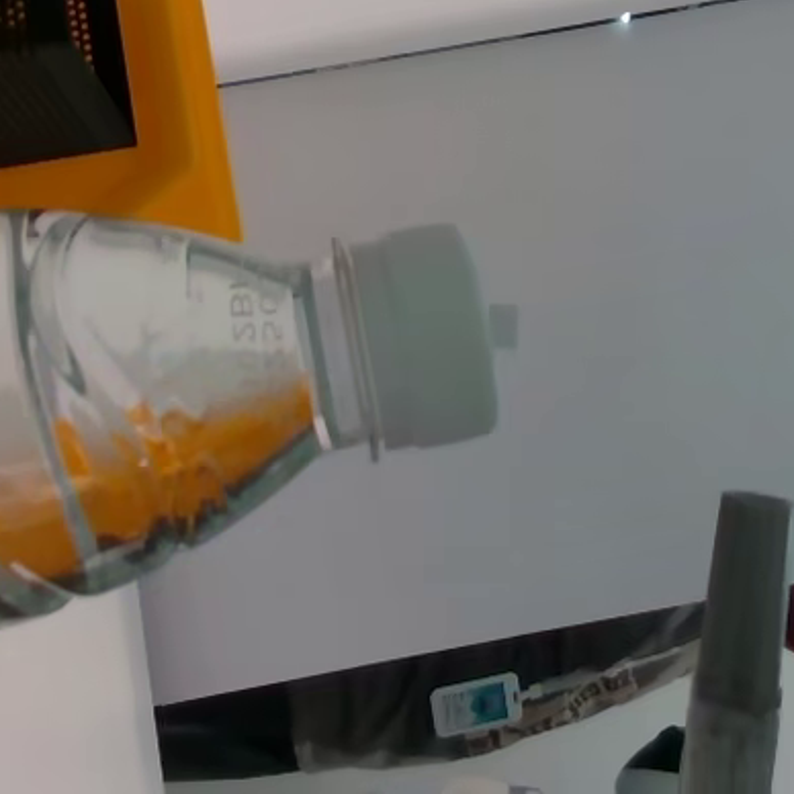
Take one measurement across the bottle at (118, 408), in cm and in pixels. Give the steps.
True size ~ 4.8 cm
Endpoints: (91, 218), (141, 571)
Size in the image = sqrt((141 - 91)**2 + (571 - 218)**2) = 357 px
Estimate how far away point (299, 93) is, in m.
0.88
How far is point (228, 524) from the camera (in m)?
0.17
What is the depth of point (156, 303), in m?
0.16
